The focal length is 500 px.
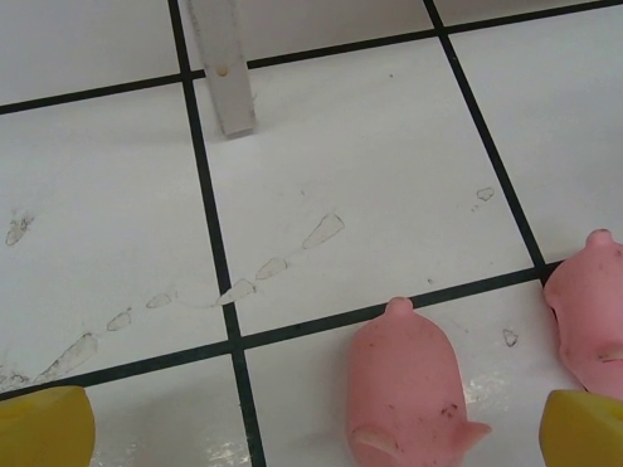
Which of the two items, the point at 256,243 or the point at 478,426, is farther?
the point at 256,243

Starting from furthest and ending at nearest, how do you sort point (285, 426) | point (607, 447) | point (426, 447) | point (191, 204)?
point (191, 204) → point (285, 426) → point (426, 447) → point (607, 447)

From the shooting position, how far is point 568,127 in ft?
0.591

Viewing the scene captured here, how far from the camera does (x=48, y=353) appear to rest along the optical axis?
0.147 meters

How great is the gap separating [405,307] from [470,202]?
55mm

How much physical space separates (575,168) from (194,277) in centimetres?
13.6

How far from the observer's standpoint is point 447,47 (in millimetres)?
192

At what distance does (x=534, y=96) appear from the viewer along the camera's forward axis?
0.606ft

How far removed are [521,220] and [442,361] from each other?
0.066 meters

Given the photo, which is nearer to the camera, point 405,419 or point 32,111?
point 405,419

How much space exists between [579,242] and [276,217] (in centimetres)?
10.1

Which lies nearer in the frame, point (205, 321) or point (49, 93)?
point (205, 321)

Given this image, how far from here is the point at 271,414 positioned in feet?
0.468

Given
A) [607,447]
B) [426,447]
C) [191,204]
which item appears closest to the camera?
[607,447]

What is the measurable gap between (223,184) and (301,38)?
0.223 ft

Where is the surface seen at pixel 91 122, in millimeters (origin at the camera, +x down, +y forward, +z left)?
(-39, 175, 78)

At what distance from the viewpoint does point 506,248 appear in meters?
0.163

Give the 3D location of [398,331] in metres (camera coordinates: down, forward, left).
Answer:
(0.025, 0.129, -0.022)

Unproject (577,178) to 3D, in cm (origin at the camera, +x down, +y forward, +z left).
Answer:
(-1.9, 17.3, -9.3)

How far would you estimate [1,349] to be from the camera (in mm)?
147

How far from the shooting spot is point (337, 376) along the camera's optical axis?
0.481ft

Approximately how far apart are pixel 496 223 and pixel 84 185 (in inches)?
5.45

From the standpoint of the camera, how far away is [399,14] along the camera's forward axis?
7.75 inches
